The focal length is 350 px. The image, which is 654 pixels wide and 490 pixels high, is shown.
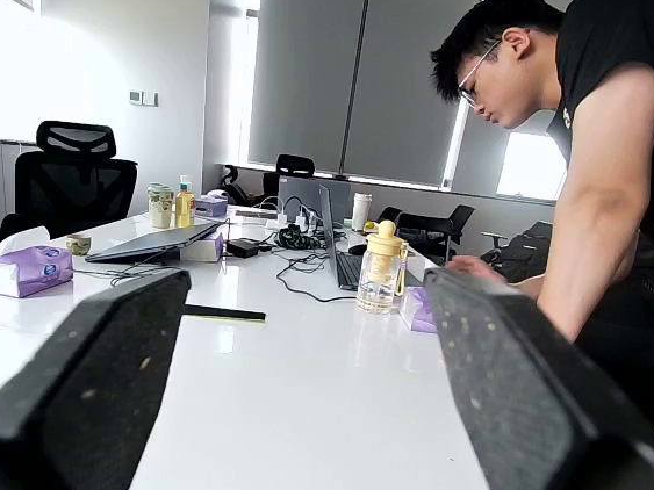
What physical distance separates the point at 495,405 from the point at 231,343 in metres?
0.499

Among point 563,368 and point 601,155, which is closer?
point 563,368

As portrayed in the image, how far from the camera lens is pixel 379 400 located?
433 mm

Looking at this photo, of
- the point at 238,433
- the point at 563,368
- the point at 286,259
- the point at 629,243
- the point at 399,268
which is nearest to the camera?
the point at 563,368

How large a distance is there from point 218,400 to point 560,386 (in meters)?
0.406

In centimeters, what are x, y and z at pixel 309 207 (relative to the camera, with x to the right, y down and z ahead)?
(-7.3, -15.5, 145.3)

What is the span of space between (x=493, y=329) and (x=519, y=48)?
0.846 meters

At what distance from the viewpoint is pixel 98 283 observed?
665mm

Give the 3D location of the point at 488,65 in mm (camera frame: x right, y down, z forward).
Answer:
(337, -374, 765)

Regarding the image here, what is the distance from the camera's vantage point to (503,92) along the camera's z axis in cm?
76.6

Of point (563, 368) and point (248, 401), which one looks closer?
point (563, 368)

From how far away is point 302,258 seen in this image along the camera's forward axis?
3.387 ft

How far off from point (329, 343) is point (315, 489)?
0.266 meters

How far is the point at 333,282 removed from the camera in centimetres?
85.9

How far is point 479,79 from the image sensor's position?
30.90 inches

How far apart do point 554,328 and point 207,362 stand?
46.5 cm

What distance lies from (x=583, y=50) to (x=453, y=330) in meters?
0.629

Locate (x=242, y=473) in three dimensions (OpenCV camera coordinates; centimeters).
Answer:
(-7.5, 20.3, 30.4)

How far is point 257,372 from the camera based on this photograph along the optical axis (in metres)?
0.455

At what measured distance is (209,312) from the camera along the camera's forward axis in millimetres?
605

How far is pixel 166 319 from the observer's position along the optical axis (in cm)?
8.3

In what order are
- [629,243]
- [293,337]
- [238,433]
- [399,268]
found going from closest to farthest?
[238,433] < [629,243] < [293,337] < [399,268]

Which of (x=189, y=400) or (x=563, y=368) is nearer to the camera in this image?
(x=563, y=368)
